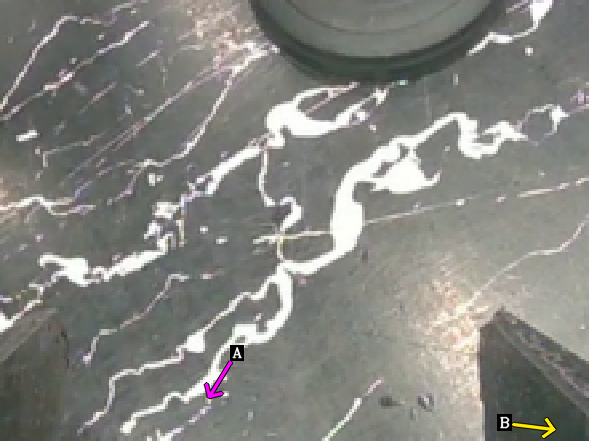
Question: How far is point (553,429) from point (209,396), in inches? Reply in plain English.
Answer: The actual distance between point (553,429) and point (209,396) is close to 8.1 in.

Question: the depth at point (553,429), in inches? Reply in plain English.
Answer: Point (553,429) appears at a camera distance of 4.3 in.

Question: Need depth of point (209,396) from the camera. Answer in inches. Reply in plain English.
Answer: Measured from the camera, point (209,396) is 11.9 in away.

